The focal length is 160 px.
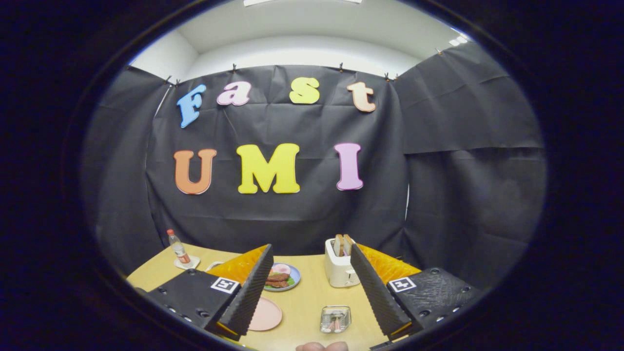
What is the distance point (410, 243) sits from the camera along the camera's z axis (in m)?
0.800

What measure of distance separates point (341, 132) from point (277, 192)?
0.571 m

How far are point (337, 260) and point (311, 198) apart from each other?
0.471m

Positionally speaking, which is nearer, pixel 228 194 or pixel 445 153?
pixel 445 153

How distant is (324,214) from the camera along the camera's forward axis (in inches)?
34.66

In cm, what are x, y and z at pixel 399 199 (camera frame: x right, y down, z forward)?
(53.3, 15.3, 90.0)

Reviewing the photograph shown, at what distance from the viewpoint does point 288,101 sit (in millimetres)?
885

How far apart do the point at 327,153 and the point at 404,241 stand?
0.849 metres

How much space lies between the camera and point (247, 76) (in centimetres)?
80.4

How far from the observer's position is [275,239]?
81.9cm

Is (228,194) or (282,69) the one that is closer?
(228,194)

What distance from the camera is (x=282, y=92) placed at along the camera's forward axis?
0.868 metres

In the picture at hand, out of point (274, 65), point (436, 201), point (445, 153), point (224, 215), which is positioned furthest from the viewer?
point (274, 65)

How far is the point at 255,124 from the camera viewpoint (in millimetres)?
830

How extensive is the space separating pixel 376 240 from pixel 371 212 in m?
0.229

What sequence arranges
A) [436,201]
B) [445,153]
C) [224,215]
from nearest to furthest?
[445,153], [436,201], [224,215]

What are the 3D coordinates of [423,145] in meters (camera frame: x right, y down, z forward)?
(0.641, -0.225, 0.756)

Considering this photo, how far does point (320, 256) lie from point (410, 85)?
137.5 cm

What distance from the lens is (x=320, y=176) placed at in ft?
2.947

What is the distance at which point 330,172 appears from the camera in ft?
2.970

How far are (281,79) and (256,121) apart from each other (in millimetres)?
420

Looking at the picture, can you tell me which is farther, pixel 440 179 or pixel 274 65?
pixel 274 65

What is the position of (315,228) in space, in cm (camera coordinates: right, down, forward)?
(-0.5, 33.7, 87.2)
